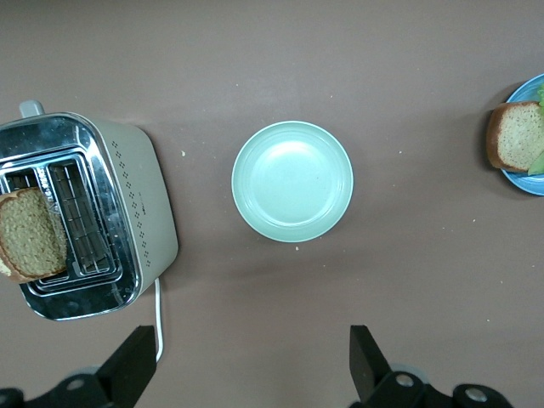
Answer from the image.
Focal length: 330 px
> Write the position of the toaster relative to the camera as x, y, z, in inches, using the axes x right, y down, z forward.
(-8.1, -1.7, 14.8)
